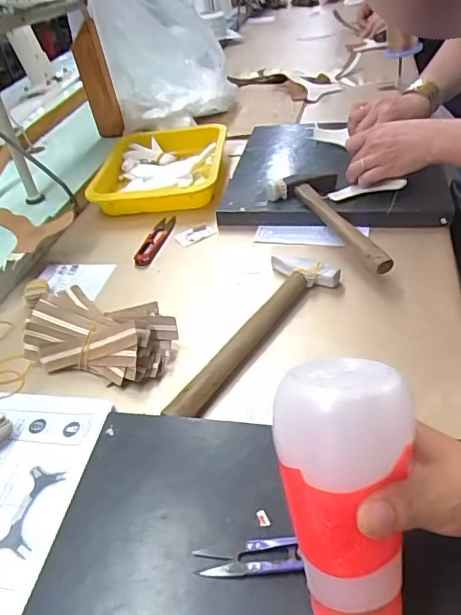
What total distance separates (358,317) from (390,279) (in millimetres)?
66

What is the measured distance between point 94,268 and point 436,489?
50.2 cm

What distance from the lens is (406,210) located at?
2.006ft

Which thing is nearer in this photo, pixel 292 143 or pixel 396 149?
pixel 396 149

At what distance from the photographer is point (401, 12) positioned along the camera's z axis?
816mm

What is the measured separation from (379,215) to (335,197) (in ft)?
0.211

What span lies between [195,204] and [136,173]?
14.6 centimetres

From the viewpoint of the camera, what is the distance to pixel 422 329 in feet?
1.596

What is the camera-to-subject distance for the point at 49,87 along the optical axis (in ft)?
3.785

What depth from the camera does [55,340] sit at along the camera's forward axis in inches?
19.36

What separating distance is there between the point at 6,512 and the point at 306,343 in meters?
0.297

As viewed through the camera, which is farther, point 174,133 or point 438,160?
point 174,133

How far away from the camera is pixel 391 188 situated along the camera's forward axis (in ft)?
2.069

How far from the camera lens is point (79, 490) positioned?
0.372m

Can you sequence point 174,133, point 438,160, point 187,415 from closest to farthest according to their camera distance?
point 187,415, point 438,160, point 174,133

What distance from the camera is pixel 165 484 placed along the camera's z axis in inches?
14.47

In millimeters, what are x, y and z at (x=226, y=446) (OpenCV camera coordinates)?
(-3, 108, 384)

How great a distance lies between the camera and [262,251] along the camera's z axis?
2.002 ft

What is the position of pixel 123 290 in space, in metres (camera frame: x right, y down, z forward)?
(-0.132, -0.021, 0.608)

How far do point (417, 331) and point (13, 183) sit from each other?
0.624 metres

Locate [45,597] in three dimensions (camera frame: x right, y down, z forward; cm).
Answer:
(-11.7, 18.4, 31.3)

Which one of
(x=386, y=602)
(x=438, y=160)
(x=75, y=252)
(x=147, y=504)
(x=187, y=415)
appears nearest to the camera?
(x=386, y=602)

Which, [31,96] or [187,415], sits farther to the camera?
[31,96]
